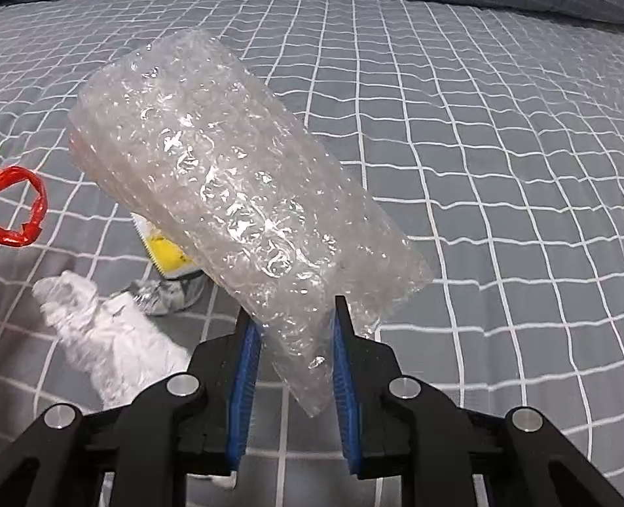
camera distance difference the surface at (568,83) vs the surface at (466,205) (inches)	6.7
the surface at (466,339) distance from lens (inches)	9.0
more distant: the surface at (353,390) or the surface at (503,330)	surface at (503,330)
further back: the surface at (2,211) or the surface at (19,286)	surface at (2,211)
